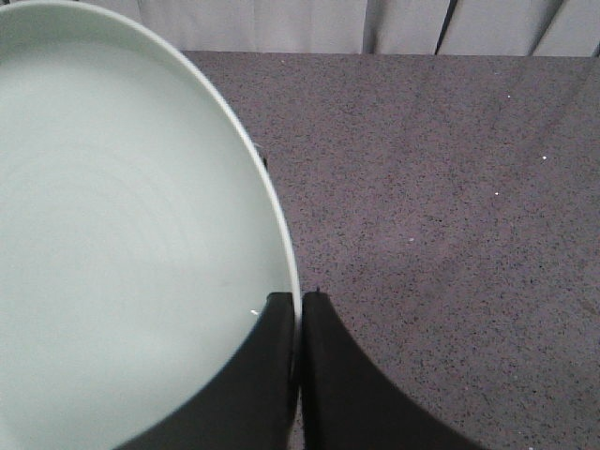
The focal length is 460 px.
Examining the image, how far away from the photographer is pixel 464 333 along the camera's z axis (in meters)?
0.408

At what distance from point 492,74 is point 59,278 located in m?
0.622

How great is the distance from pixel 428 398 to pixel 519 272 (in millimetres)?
161

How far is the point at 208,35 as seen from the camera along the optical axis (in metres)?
0.615

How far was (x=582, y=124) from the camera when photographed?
0.590 metres

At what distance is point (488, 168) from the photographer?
533 mm

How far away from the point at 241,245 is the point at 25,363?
9.6 centimetres

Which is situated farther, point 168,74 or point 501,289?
point 501,289

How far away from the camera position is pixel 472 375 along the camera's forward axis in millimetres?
386

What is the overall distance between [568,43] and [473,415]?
1.815 ft

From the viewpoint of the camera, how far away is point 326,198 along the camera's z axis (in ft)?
1.613

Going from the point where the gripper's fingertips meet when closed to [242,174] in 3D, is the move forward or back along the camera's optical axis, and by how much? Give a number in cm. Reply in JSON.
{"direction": "forward", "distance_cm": 2.7}

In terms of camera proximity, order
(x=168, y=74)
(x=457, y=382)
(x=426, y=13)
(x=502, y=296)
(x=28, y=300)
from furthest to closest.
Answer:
(x=426, y=13) → (x=502, y=296) → (x=457, y=382) → (x=28, y=300) → (x=168, y=74)

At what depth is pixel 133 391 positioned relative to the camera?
0.537 feet

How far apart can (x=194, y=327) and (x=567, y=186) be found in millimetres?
499

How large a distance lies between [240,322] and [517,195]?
44.3 centimetres

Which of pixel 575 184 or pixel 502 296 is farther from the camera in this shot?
pixel 575 184

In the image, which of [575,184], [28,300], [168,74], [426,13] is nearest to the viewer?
[168,74]

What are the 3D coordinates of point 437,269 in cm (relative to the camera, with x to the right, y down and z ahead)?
(13.1, 5.6, 44.6)

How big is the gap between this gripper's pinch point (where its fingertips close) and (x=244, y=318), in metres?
0.037

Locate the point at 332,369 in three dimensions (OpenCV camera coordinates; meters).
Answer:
(0.006, 0.028, 0.081)

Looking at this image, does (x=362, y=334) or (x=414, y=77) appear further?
(x=414, y=77)

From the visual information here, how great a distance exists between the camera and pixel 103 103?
15.7 cm

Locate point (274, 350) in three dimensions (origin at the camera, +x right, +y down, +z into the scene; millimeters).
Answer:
(-5, 26, 87)

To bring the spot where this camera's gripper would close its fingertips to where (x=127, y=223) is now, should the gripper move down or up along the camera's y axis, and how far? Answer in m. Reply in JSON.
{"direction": "up", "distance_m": 0.026}

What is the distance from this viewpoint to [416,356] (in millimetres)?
393

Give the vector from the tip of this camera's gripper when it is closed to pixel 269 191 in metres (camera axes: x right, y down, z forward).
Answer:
(-0.008, -0.035, 0.003)
